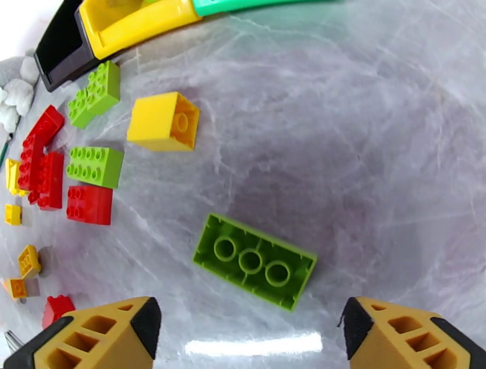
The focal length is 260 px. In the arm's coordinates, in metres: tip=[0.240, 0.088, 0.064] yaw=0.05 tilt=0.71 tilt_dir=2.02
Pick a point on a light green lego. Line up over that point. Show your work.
Light green lego: pixel (79, 117)
Where the gripper would land: (276, 291)
Gap right in the image ≈ -0.198 m
Gap up in the image ≈ 0.140 m
Image right, in the arm's axes = (cos(yaw), sin(yaw)) = (cos(0.05), sin(0.05)) = (0.999, 0.050)
Image up, in the arm's axes = (-sin(yaw), cos(yaw)) = (-0.050, 0.999)
Move = gap right × image right + gap up × image up = -0.198 × (0.999, 0.050) + 0.140 × (-0.050, 0.999) = (-0.205, 0.130) m
New position = tip + move = (0.240, 0.088) + (-0.205, 0.130) = (0.035, 0.218) m
Length of the move = √((-0.205)² + 0.130²) = 0.243 m
Lined up to begin with (within 0.02 m)? 0.243 ≥ 0.02, so no
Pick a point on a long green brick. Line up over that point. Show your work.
Long green brick: pixel (270, 268)
Where the gripper would land: (276, 291)
Gap right in the image ≈ -0.002 m
Gap up in the image ≈ 0.012 m
Image right, in the arm's axes = (cos(yaw), sin(yaw)) = (cos(0.05), sin(0.05)) = (0.999, 0.050)
Image up, in the arm's axes = (-sin(yaw), cos(yaw)) = (-0.050, 0.999)
Move = gap right × image right + gap up × image up = -0.002 × (0.999, 0.050) + 0.012 × (-0.050, 0.999) = (-0.003, 0.012) m
New position = tip + move = (0.240, 0.088) + (-0.003, 0.012) = (0.237, 0.100) m
Length of the move = √((-0.003)² + 0.012²) = 0.012 m
Lined up to begin with (within 0.02 m)? 0.012 < 0.02, so yes
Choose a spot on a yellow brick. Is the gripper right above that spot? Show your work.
Yellow brick: pixel (166, 118)
Where the gripper would land: (276, 291)
Gap right in the image ≈ -0.064 m
Gap up in the image ≈ 0.100 m
Image right, in the arm's axes = (cos(yaw), sin(yaw)) = (cos(0.05), sin(0.05)) = (0.999, 0.050)
Image up, in the arm's axes = (-sin(yaw), cos(yaw)) = (-0.050, 0.999)
Move = gap right × image right + gap up × image up = -0.064 × (0.999, 0.050) + 0.100 × (-0.050, 0.999) = (-0.069, 0.097) m
New position = tip + move = (0.240, 0.088) + (-0.069, 0.097) = (0.171, 0.185) m
Length of the move = √((-0.069)² + 0.097²) = 0.119 m
Lined up (within 0.02 m)? 0.119 ≥ 0.02, so no
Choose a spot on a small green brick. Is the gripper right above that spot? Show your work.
Small green brick: pixel (95, 165)
Where the gripper would land: (276, 291)
Gap right in the image ≈ -0.150 m
Gap up in the image ≈ 0.082 m
Image right, in the arm's axes = (cos(yaw), sin(yaw)) = (cos(0.05), sin(0.05)) = (0.999, 0.050)
Image up, in the arm's axes = (-sin(yaw), cos(yaw)) = (-0.050, 0.999)
Move = gap right × image right + gap up × image up = -0.150 × (0.999, 0.050) + 0.082 × (-0.050, 0.999) = (-0.154, 0.074) m
New position = tip + move = (0.240, 0.088) + (-0.154, 0.074) = (0.086, 0.162) m
Length of the move = √((-0.154)² + 0.074²) = 0.171 m
Lined up (within 0.02 m)? 0.171 ≥ 0.02, so no
